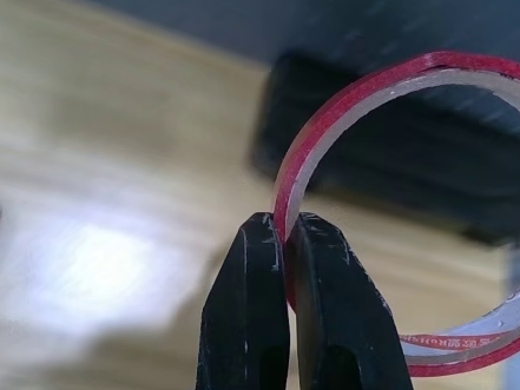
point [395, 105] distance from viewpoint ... 310 millimeters.
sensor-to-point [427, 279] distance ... 327 millimeters.
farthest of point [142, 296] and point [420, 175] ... Point [420, 175].
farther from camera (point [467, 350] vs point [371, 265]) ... Point [371, 265].
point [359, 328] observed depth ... 86 millimeters.
